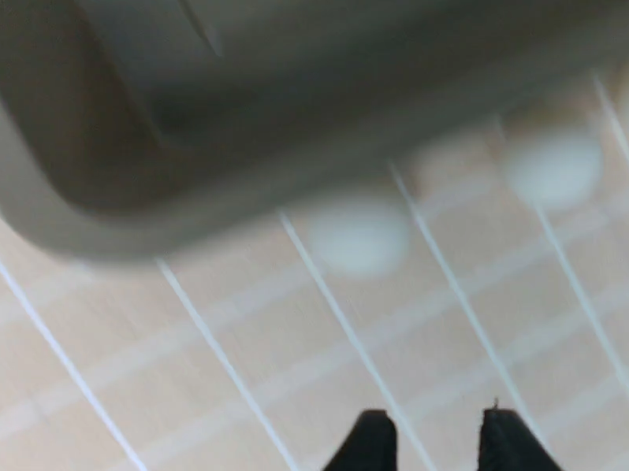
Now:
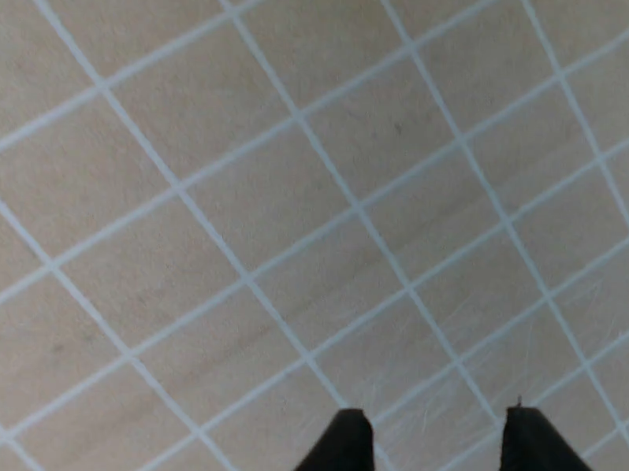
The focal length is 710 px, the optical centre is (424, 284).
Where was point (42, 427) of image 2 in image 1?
out of view
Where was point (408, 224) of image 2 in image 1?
out of view
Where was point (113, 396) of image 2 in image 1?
out of view
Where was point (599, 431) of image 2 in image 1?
out of view
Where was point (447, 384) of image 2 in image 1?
out of view
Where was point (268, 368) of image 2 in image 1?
out of view
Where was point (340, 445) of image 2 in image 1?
on the gripper
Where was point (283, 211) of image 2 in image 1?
out of view
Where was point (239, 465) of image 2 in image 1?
out of view
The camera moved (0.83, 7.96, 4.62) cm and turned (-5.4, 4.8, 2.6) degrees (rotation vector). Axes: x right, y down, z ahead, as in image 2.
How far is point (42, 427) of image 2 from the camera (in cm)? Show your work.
Match in image 1: out of view, so can't triangulate
Depth by eye ≈ 24.3 cm
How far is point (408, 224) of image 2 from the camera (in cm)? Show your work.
Match in image 1: out of view, so can't triangulate
Depth by eye ≈ 27.1 cm
